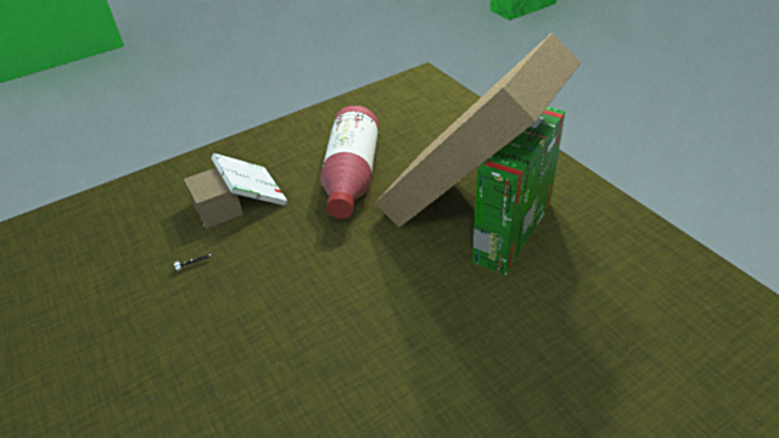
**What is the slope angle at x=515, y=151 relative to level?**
0 deg.

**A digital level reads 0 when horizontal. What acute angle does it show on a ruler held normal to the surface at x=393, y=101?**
90 deg.

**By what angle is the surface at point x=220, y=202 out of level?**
89 deg.

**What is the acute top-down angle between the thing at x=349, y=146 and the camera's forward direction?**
7 deg.

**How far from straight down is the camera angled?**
47 deg.

